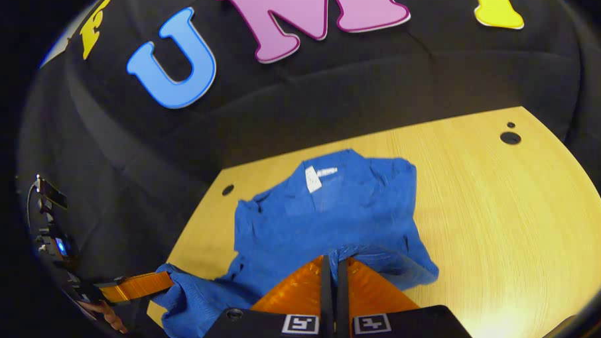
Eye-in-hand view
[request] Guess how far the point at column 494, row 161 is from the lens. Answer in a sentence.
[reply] The z-distance from the camera to the point at column 494, row 161 is 0.313 meters.
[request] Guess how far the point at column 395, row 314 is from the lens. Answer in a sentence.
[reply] The z-distance from the camera to the point at column 395, row 314 is 0.061 meters.
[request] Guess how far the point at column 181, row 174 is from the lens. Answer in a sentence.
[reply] The z-distance from the camera to the point at column 181, row 174 is 0.904 meters.
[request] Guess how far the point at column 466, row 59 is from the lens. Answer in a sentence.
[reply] The z-distance from the camera to the point at column 466, row 59 is 0.329 meters.
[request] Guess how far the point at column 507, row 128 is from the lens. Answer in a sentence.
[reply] The z-distance from the camera to the point at column 507, row 128 is 0.342 meters.
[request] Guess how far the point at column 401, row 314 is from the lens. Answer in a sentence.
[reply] The z-distance from the camera to the point at column 401, row 314 is 0.060 meters.
